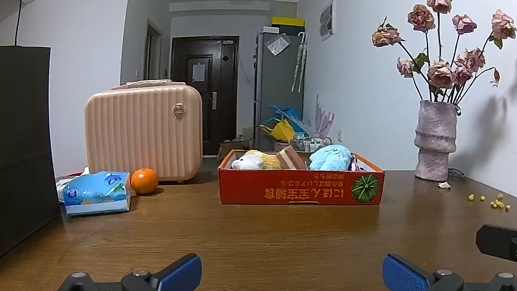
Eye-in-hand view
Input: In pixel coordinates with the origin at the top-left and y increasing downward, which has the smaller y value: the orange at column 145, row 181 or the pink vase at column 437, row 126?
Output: The pink vase
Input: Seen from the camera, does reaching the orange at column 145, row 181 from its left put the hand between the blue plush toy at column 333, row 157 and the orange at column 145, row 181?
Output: No
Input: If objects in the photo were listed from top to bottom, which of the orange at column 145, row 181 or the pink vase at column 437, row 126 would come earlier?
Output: The pink vase
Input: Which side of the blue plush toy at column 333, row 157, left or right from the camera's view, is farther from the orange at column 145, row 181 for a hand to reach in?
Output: Right
